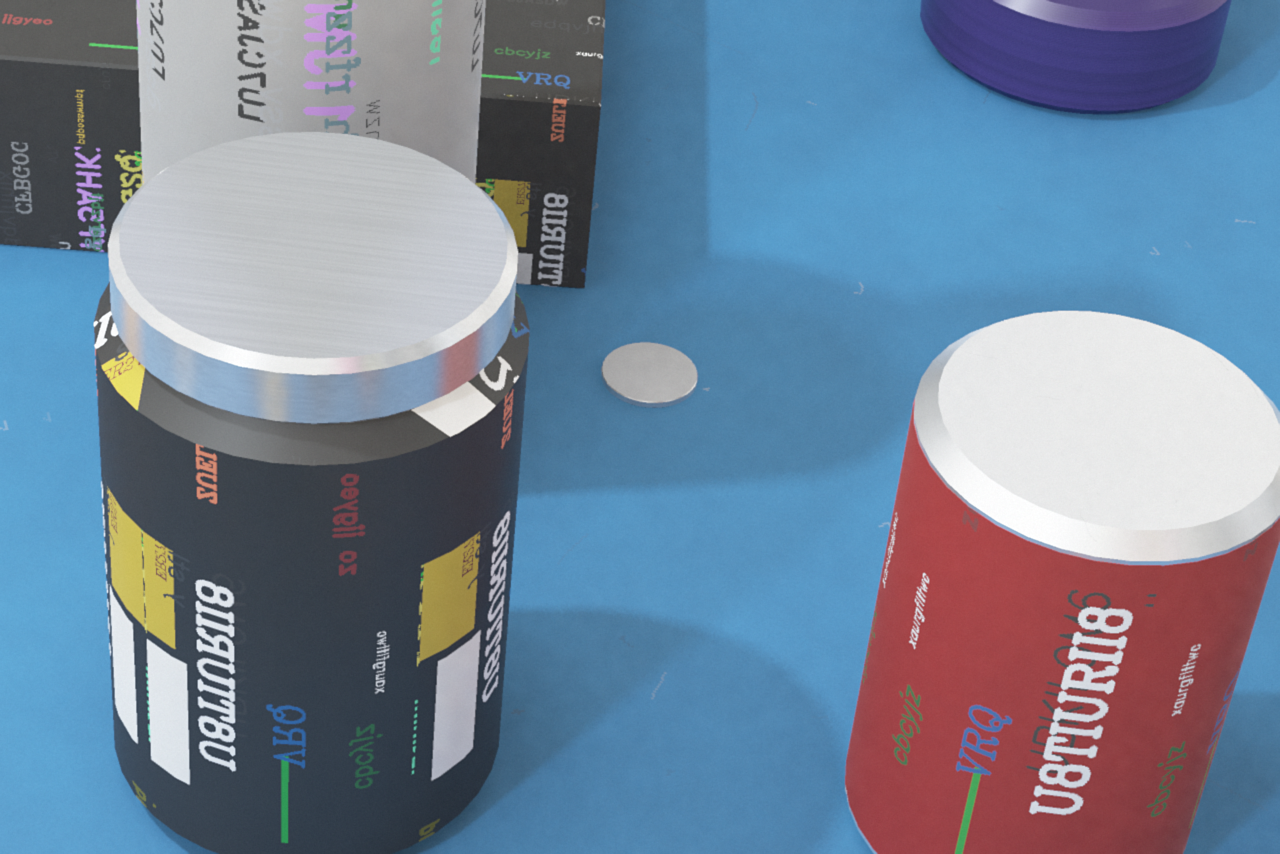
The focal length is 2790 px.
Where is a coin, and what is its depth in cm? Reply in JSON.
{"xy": [649, 375], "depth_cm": 70.5}
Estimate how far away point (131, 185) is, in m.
0.714
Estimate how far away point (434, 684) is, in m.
0.546
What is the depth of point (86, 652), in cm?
61.5
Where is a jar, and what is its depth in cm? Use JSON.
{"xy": [309, 491], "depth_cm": 50.1}
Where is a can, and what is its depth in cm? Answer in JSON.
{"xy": [1063, 591], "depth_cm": 51.3}
